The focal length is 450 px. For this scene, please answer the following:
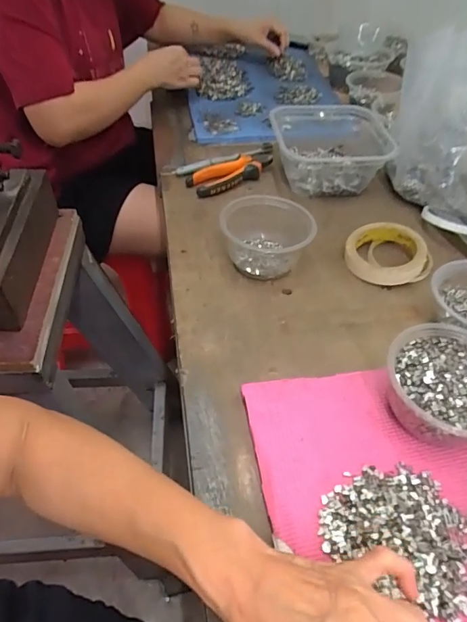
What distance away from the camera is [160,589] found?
0.926 m

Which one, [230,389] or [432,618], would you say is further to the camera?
[230,389]

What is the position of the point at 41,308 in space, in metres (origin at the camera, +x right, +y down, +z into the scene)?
(-0.243, -0.003, 0.568)

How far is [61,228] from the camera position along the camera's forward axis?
2.200 ft

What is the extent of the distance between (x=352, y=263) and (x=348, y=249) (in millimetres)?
18

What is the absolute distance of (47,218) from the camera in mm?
617

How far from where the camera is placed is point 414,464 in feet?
1.289

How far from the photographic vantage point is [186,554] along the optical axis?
0.284 m

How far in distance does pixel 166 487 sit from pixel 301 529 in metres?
0.116

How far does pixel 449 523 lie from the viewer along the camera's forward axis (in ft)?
1.175

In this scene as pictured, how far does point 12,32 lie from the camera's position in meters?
0.677

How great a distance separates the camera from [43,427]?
0.353 meters

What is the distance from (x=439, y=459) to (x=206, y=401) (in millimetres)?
219

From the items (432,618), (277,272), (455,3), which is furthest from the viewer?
(455,3)

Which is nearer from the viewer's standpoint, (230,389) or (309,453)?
(309,453)

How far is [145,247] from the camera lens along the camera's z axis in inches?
37.04

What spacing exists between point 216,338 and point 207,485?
0.530 ft

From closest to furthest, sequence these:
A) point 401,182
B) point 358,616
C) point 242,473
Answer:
point 358,616, point 242,473, point 401,182

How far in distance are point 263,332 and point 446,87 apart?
444 mm

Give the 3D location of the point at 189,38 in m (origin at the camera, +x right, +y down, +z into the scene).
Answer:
(-0.106, -0.653, 1.073)

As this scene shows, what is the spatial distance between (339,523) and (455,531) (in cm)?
9.2

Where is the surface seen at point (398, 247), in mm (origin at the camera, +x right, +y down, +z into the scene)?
(221, -86, 602)

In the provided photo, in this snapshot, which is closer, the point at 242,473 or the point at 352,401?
the point at 242,473
